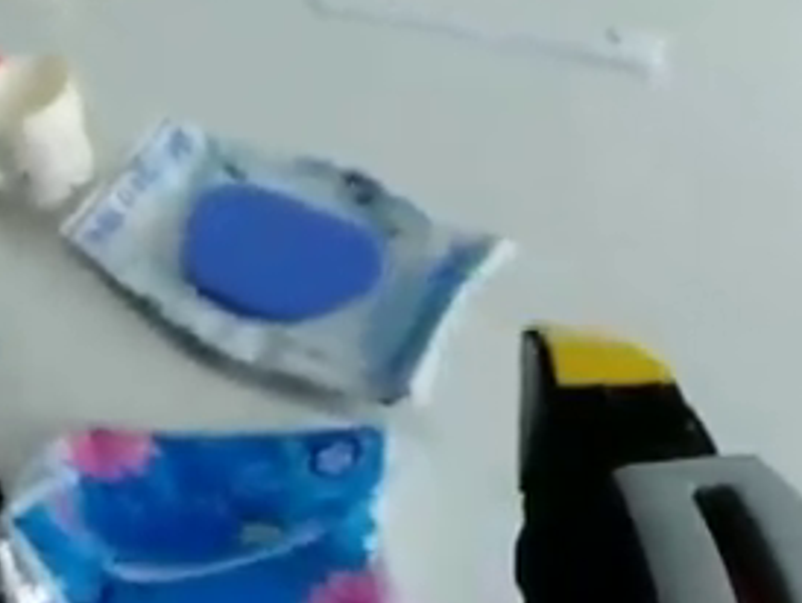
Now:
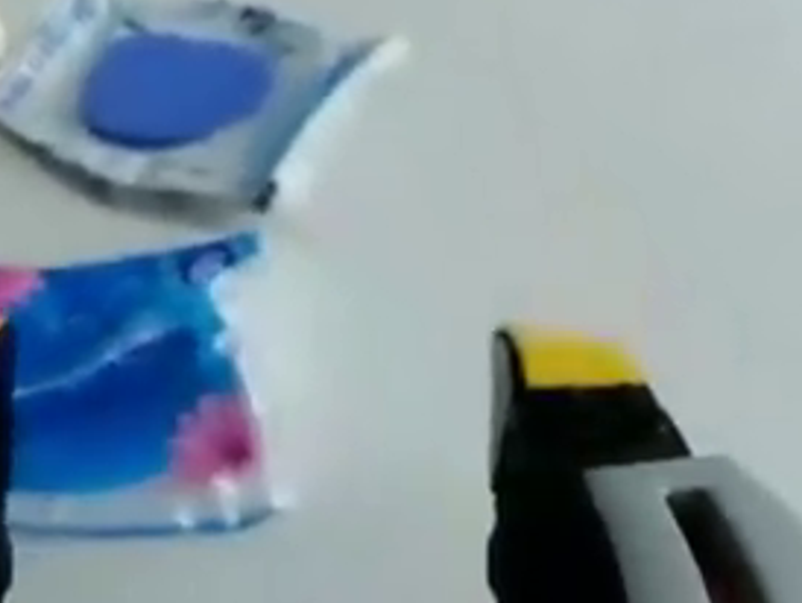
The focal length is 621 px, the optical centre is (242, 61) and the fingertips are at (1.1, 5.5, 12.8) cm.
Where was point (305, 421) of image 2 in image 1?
[424, 595]
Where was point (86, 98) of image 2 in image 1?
[187, 248]
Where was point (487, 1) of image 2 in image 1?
[577, 195]
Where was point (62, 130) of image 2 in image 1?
[165, 283]
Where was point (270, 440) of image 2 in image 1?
out of view
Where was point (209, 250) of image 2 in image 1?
[335, 439]
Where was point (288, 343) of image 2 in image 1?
[407, 527]
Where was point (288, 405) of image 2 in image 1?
[409, 581]
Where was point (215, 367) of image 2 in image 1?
[345, 548]
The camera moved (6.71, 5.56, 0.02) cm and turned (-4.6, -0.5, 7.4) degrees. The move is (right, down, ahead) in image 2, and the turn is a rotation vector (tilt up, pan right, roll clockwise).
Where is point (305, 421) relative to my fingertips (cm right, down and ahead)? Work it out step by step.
In image 1: (424, 595)
Lens distortion: too large to triangulate
Depth: about 16.4 cm
Right of the camera: about 1.9 cm
Down from the camera: about 10.9 cm
Offset = (right, down, depth) - fingertips = (1.9, 10.9, 16.4) - (1.1, 5.5, 12.8) = (0.8, 5.4, 3.6) cm
Between the fingers? no
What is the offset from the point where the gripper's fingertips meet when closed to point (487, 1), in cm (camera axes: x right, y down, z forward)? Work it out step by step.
In image 1: (577, 195)
Lens distortion: too large to triangulate
Depth: about 30.0 cm
Right of the camera: about 12.6 cm
Down from the camera: about -3.1 cm
Offset = (right, down, depth) - fingertips = (12.6, -3.1, 30.0) - (1.1, 5.5, 12.8) = (11.5, -8.6, 17.2) cm
Between the fingers? no
